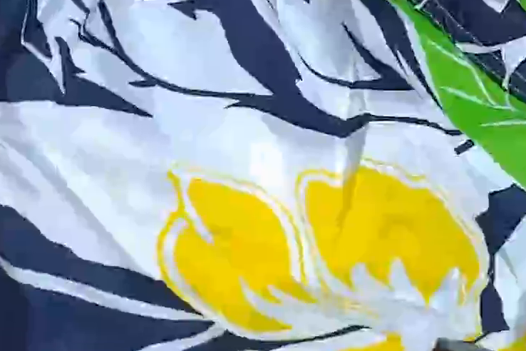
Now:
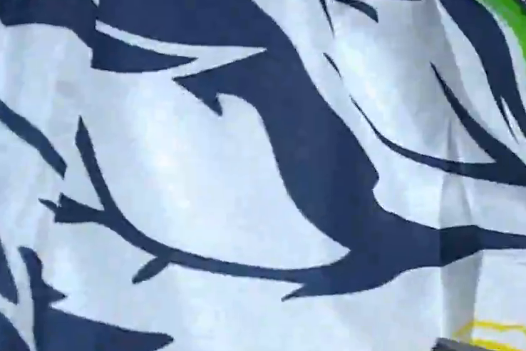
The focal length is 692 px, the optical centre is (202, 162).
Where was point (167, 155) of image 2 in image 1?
[159, 30]
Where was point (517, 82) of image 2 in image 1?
[410, 41]
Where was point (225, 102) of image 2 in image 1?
[198, 13]
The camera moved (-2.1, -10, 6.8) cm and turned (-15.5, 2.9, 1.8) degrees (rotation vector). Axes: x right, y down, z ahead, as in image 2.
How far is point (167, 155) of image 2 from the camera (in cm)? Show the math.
Same point in image 1: (159, 30)
Lens distortion: small
With the camera's turn undone = (159, 30) rotated by (15.5, -2.9, -1.8) degrees = (110, -179)
Parallax in y = -179 − 155 = -334 px
Pixels from centre = -179 − 162 = -341 px
Depth = (focal length × move down − pixels from centre × move ahead) ÷ parallax = (692 × (-10) − (-341) × 6.8) ÷ (-334) = (-6920 − (-2318.8)) ÷ (-334) = -4601.2 ÷ (-334) = 13.8 cm
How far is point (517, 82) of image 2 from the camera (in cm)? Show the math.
Same point in image 1: (410, 41)
Lens distortion: too large to triangulate
Estimated depth ≈ 19.3 cm
